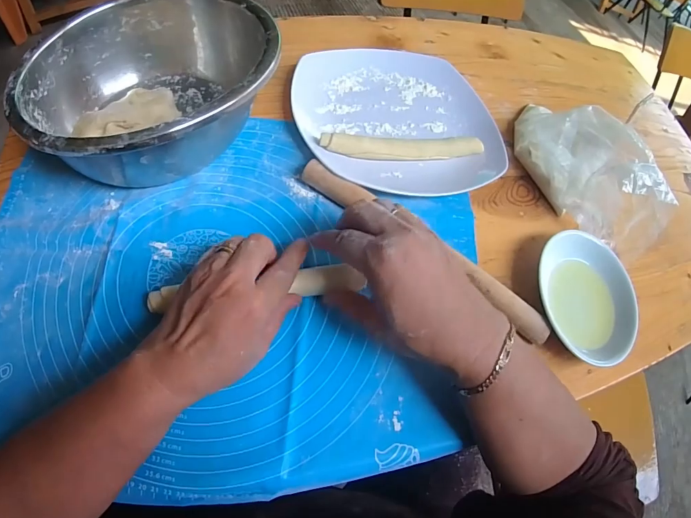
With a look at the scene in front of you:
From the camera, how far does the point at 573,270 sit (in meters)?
0.37

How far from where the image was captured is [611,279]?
1.229 feet

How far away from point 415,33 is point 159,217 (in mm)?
468

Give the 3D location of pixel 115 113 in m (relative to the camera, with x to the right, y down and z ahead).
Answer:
(-0.218, -0.148, 0.356)

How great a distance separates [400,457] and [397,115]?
13.83 inches

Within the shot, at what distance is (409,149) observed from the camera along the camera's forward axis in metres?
0.42

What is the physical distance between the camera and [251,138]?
424 millimetres

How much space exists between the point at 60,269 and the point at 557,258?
0.46m

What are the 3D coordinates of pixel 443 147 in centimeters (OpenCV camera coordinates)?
(10.8, -11.6, 43.3)

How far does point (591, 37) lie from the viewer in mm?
1938

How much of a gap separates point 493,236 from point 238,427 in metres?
0.30

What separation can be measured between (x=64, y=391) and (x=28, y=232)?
165mm

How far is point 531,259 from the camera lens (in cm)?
40.8

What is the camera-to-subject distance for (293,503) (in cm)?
35.9

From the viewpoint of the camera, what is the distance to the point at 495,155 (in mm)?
454

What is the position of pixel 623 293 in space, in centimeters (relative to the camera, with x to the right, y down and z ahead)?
(29.4, 3.1, 37.0)

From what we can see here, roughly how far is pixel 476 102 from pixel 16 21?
2008mm

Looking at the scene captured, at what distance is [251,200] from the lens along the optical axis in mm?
389
